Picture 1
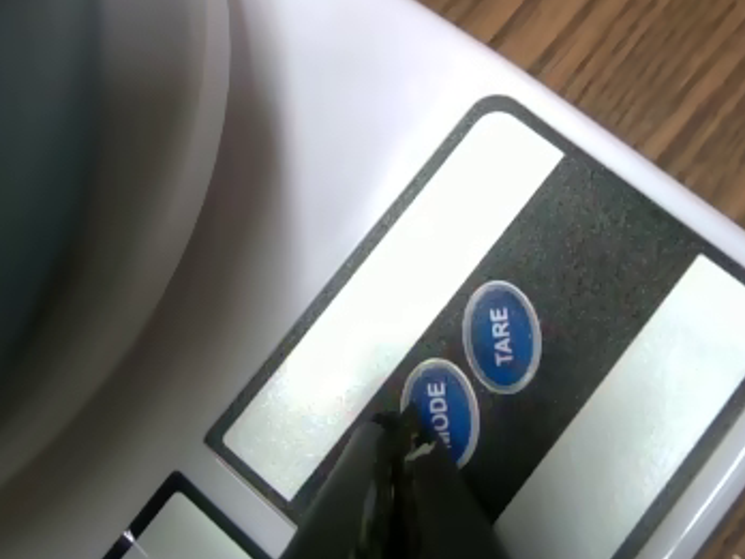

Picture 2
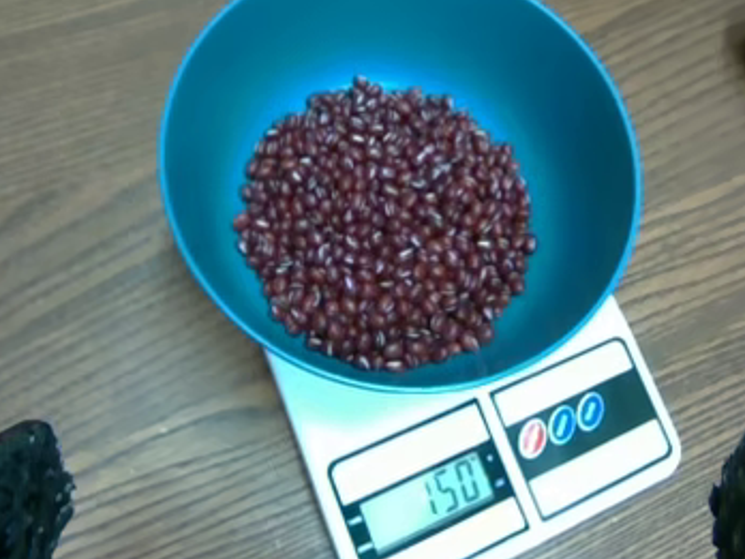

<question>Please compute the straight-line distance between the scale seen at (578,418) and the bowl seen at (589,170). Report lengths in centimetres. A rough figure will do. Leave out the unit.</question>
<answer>11</answer>
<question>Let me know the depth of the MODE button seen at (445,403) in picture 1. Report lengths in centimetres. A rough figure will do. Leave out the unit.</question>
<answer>10</answer>
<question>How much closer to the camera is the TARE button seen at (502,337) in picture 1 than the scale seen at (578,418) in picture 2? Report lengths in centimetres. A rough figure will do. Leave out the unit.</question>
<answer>20</answer>
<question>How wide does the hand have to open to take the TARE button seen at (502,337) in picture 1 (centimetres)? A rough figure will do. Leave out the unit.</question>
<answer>1</answer>
